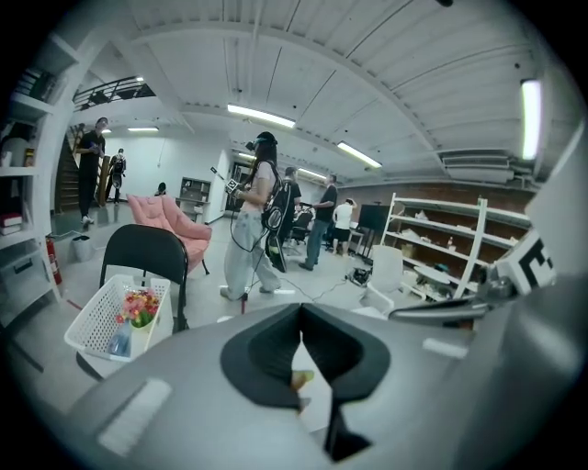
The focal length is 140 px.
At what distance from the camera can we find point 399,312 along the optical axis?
12.0cm

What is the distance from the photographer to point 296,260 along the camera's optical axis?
2.784m

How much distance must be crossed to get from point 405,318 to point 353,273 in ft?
8.542

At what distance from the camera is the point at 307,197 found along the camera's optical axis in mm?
6113

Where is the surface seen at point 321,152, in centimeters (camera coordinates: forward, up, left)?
(384.0, 251.6, -67.3)

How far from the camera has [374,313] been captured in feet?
2.657

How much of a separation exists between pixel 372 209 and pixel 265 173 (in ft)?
12.362

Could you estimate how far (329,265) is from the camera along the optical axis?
2.898m

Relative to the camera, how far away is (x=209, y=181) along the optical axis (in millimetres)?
3401

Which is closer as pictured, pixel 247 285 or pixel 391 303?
pixel 391 303

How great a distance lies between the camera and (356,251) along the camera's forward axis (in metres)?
4.387

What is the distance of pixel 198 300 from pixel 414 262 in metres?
3.464

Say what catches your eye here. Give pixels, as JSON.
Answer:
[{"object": "ribbed ceiling", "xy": [367, 56]}]

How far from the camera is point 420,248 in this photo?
254.3cm

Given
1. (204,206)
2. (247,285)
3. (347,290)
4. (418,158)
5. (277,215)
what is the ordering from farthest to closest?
(204,206), (418,158), (347,290), (247,285), (277,215)

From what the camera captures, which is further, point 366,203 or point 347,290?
point 366,203

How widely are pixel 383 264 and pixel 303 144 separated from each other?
3818 mm

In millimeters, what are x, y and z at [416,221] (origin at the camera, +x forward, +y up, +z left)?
(2372, 279, -2448)
